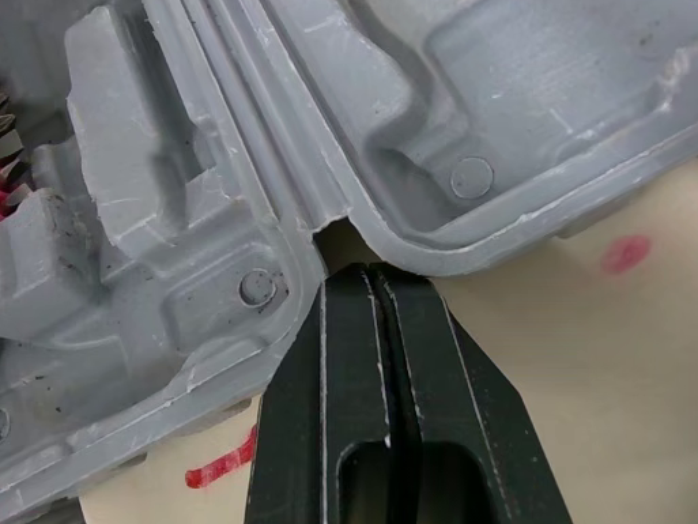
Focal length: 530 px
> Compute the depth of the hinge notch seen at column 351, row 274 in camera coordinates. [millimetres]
94 mm
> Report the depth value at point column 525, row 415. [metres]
0.064 m
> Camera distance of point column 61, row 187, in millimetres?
125 mm
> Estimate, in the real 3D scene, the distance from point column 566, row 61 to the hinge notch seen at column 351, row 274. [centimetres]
5.8 cm
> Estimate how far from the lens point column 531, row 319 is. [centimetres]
9.7 cm
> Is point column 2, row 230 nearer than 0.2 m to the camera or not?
yes
